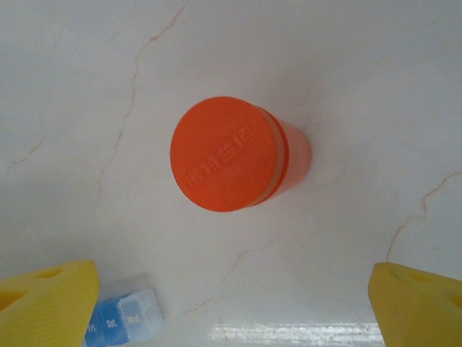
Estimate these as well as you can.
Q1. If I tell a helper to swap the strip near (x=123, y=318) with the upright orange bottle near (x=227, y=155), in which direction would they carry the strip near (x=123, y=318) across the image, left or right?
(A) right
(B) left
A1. (A) right

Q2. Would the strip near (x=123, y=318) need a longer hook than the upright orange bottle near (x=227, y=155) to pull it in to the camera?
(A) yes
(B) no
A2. (A) yes

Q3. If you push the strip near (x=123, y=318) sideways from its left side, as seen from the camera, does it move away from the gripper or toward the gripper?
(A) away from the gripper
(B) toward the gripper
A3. (B) toward the gripper

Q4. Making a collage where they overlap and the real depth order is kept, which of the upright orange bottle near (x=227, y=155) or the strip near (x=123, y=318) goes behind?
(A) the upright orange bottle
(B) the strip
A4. (B) the strip

